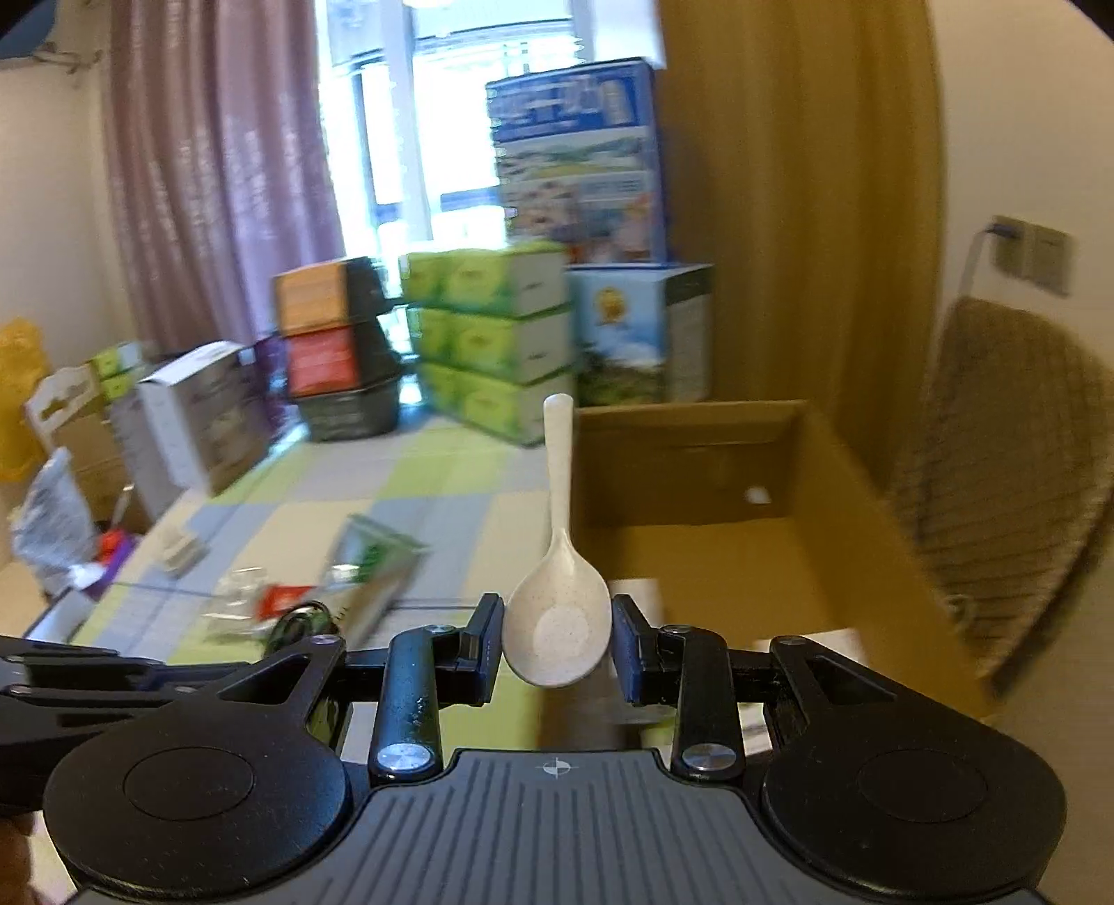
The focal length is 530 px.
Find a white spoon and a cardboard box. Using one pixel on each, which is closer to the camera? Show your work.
White spoon: pixel (558, 614), depth ≈ 13.8 cm
Cardboard box: pixel (644, 321), depth ≈ 60.5 cm
Depths: 13.8 < 60.5
Closer: white spoon
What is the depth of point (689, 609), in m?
0.420
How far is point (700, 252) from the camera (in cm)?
70.5
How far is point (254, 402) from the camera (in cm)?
69.4
